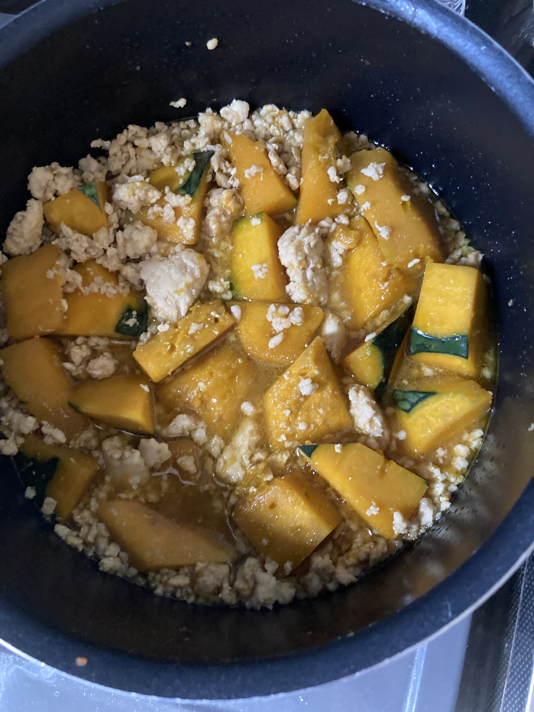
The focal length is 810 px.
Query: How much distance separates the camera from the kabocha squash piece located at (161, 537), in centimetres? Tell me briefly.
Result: Close to 28.7 centimetres.
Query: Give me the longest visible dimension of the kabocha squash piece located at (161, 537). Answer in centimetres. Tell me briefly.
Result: It's about 5.0 centimetres long.
